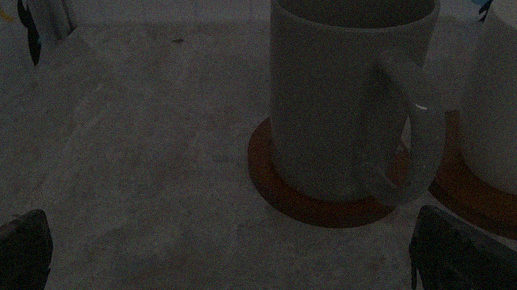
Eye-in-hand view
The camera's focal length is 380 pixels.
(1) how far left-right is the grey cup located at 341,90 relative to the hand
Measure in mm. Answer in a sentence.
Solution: That's 52 mm to the right.
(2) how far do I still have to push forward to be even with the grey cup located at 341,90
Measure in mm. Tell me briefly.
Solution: Approx. 86 mm.
